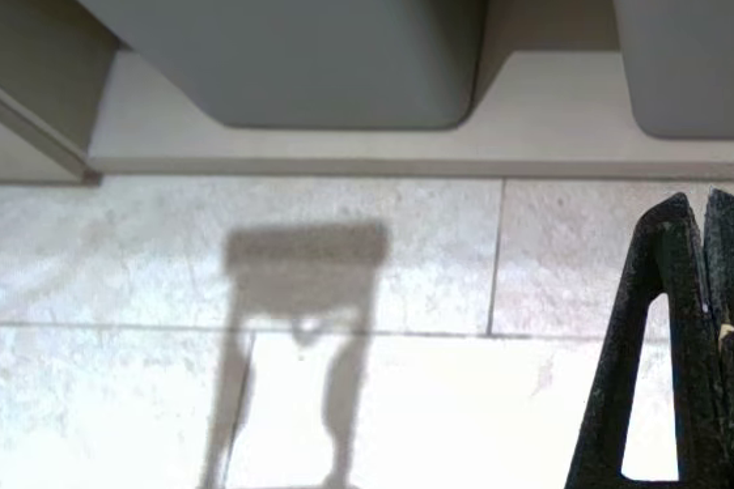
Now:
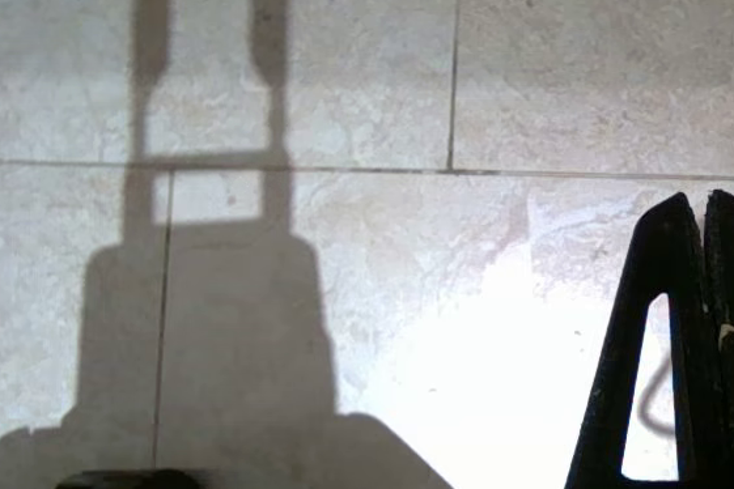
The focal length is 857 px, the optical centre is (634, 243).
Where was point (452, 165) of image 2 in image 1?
[490, 330]
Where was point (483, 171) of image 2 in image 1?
[517, 335]
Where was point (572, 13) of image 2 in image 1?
[595, 208]
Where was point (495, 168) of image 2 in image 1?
[527, 332]
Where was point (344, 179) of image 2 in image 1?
[398, 341]
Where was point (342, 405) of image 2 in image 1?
out of view
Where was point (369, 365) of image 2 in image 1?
out of view
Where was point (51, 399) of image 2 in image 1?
out of view
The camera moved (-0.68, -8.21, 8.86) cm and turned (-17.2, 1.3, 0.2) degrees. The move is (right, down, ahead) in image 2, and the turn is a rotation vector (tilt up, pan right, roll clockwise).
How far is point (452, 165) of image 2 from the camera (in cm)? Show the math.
In image 1: (490, 330)
Lens distortion: small
With the camera's turn undone = (490, 330) rotated by (17.2, -1.3, -0.2) degrees = (467, 71)
Shift in y = 71 - 165 = -94 px
Pixels from centre = 71 - 243 = -172 px
Depth = (focal length × move down - pixels from centre × move ahead) / shift = (857 × (-8.21) - (-172) × 8.86) / (-94) = (-7035.97 - (-1523.92)) / (-94) = -5512.05 / (-94) = 58.6 cm
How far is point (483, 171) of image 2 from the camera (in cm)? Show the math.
In image 1: (517, 335)
Lens distortion: small
With the camera's turn undone = (517, 335) rotated by (17.2, -1.3, -0.2) degrees = (495, 76)
Shift in y = 76 - 171 = -95 px
Pixels from centre = 76 - 243 = -167 px
Depth = (focal length × move down - pixels from centre × move ahead) / shift = (857 × (-8.21) - (-167) × 8.86) / (-95) = (-7035.97 - (-1479.62)) / (-95) = -5556.35 / (-95) = 58.5 cm
